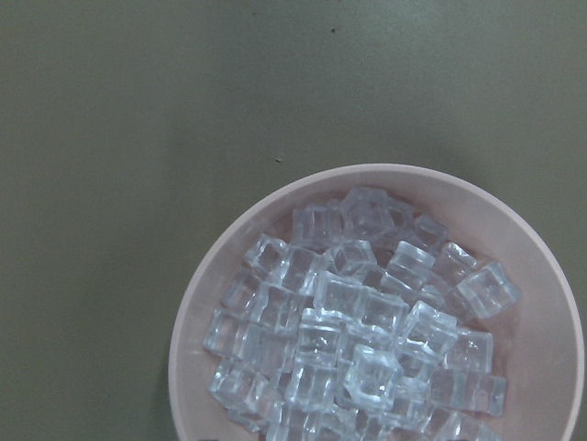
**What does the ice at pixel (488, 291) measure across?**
around 26 millimetres

